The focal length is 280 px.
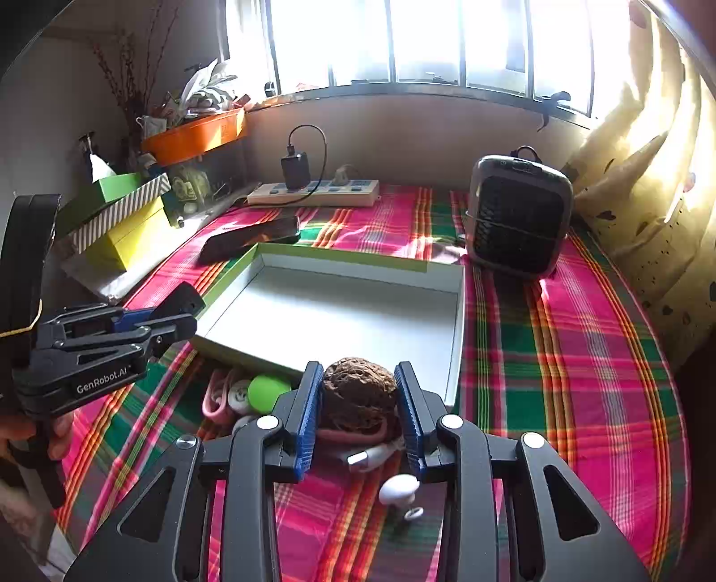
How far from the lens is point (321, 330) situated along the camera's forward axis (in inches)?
9.89

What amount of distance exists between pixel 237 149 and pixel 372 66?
1.236 feet

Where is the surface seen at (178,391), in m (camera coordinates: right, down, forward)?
(-0.166, 0.084, 0.210)

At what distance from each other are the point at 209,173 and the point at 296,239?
0.357 meters

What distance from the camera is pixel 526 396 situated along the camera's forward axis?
0.182 meters

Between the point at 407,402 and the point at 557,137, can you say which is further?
the point at 557,137

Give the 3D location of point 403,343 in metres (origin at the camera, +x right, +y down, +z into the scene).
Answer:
(0.041, 0.036, 0.233)

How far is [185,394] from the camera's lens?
0.207 metres

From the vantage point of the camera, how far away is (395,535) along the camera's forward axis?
0.403 ft

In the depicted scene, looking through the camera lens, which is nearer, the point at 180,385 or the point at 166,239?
the point at 180,385

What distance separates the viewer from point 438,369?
0.689 ft

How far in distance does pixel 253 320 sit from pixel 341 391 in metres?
0.196

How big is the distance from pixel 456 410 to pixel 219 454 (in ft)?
0.558

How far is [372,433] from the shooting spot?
16.2 centimetres

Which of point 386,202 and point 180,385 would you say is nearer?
point 180,385

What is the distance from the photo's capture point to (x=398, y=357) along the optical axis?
223mm

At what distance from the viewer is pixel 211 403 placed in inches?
7.39

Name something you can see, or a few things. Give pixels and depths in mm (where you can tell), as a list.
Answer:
- USB cable [371, 454]
- brown walnut [358, 394]: 99 mm
- pink clip [215, 394]: 192 mm
